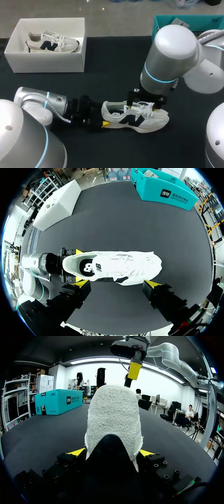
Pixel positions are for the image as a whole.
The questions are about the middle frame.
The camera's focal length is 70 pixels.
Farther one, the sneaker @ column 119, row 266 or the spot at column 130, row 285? spot at column 130, row 285
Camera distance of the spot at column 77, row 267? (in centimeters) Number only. 21.3
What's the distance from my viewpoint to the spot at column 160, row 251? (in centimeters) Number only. 24.9
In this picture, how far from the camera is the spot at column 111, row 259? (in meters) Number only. 0.172
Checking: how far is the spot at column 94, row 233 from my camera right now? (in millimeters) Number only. 290
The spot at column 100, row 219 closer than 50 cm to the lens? Yes
